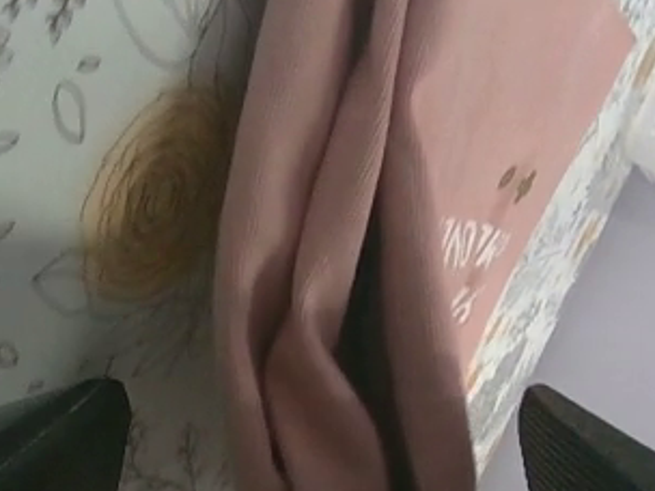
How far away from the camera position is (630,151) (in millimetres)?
639

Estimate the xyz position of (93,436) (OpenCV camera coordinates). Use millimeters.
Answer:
(-37, 30, 133)

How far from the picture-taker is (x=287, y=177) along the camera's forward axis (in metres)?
0.13

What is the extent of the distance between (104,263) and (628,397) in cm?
77.8

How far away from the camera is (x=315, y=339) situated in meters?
0.13

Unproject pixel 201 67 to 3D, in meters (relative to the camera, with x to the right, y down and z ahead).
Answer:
(-0.020, -0.028, 0.135)

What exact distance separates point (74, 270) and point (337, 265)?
0.04m

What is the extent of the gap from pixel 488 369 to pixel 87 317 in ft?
1.48

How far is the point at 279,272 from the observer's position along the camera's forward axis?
13.4 cm

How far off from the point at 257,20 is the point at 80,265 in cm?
5.0

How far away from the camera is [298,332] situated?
13.1cm

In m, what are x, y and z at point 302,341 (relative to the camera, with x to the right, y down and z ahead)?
(-0.004, 0.015, 0.131)

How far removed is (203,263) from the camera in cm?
16.2

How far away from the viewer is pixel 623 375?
2.705 feet

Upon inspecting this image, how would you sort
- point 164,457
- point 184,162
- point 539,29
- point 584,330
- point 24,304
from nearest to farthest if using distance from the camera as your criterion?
1. point 24,304
2. point 184,162
3. point 164,457
4. point 539,29
5. point 584,330

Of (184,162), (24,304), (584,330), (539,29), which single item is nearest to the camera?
(24,304)

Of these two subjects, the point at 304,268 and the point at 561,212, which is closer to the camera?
the point at 304,268

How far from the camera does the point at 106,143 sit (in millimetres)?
122

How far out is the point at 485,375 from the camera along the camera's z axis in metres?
0.56

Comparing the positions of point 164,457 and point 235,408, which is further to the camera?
point 164,457

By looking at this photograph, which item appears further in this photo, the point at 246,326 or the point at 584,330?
the point at 584,330

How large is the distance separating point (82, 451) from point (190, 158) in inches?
1.99
